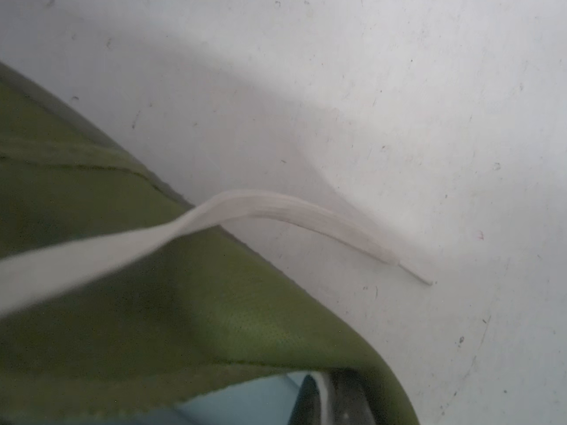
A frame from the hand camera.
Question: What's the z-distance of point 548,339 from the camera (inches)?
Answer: 4.9

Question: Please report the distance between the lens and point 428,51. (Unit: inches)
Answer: 5.7

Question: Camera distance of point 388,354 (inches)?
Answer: 5.0

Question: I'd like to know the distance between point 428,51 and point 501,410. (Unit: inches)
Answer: 6.3

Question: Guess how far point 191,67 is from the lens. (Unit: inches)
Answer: 5.8

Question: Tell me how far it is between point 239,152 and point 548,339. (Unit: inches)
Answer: 6.4

